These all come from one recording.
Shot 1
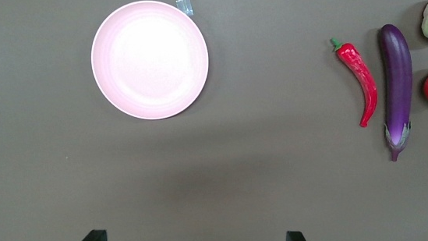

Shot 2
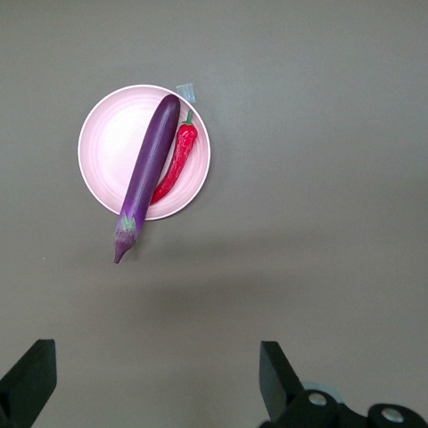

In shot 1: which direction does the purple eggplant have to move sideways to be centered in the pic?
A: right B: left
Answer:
B: left
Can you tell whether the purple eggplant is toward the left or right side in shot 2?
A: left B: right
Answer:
A: left
